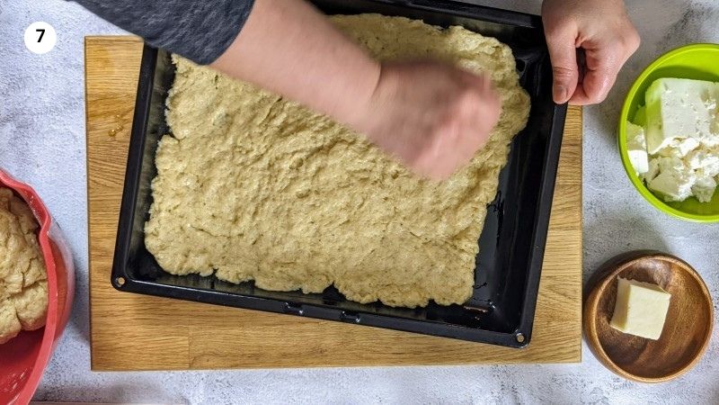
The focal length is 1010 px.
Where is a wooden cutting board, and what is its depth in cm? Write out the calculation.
Position in the image: (269, 332)
Opposite edges: (89, 235), (578, 332)
Size in the image = sqrt((578 - 89)**2 + (332 - 235)**2) = 499 px
True size ~ 48.4 cm
Depth = focal length * true size / size in the image = 1010 * 48.4 / 499 = 98.0 cm
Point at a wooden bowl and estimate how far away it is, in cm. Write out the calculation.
Position in the image: (676, 326)
Opposite edges: (619, 256), (677, 376)
Size in the image = sqrt((677 - 619)**2 + (376 - 256)**2) = 133 px
True size ~ 13.3 cm
Depth = focal length * true size / size in the image = 1010 * 13.3 / 133 = 101.0 cm
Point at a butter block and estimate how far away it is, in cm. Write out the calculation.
Position in the image: (640, 309)
Opposite edges: (620, 277), (657, 338)
Size in the image = sqrt((657 - 620)**2 + (338 - 277)**2) = 71 px
True size ~ 6.9 cm
Depth = focal length * true size / size in the image = 1010 * 6.9 / 71 = 98.2 cm
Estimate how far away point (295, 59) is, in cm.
75.5
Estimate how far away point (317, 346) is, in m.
0.979
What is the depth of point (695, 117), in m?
0.965
